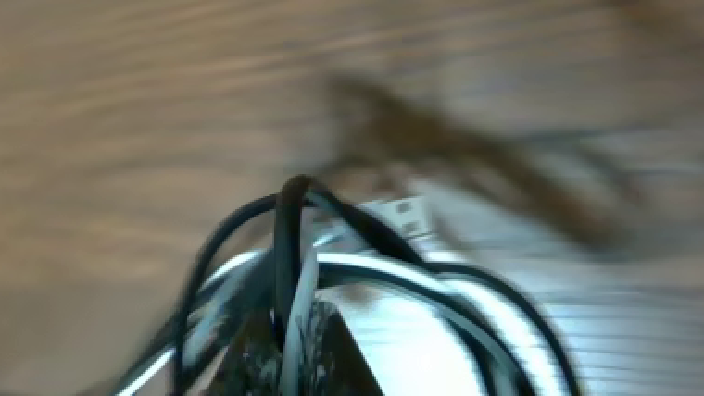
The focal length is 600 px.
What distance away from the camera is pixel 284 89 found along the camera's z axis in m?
0.20

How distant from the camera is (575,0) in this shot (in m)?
0.16

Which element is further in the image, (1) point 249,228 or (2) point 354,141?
(1) point 249,228

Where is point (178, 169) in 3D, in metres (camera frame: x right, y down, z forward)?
(-0.066, -0.011, 0.224)

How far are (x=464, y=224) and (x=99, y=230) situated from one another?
6.05 inches

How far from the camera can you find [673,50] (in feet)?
0.52

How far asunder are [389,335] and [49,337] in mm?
177

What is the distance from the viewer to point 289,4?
0.617ft

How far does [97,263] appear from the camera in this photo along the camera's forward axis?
0.26 metres

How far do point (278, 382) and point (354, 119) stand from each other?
127 millimetres

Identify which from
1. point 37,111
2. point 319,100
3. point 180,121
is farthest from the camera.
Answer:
point 37,111

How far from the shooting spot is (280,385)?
76mm

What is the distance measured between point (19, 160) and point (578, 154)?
0.23 meters

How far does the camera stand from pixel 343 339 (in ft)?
0.27

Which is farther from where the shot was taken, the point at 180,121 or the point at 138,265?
the point at 138,265

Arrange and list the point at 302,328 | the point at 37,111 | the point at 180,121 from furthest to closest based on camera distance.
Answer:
the point at 37,111, the point at 180,121, the point at 302,328

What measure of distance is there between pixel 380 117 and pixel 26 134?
16.2 cm

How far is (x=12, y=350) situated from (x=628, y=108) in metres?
0.30

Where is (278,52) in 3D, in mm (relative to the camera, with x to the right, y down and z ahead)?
(-24, -48, 195)

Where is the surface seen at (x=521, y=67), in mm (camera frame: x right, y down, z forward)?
(46, -37, 171)

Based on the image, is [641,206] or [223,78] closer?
[641,206]

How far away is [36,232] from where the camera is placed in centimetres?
26.4

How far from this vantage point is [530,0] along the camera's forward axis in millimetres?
165
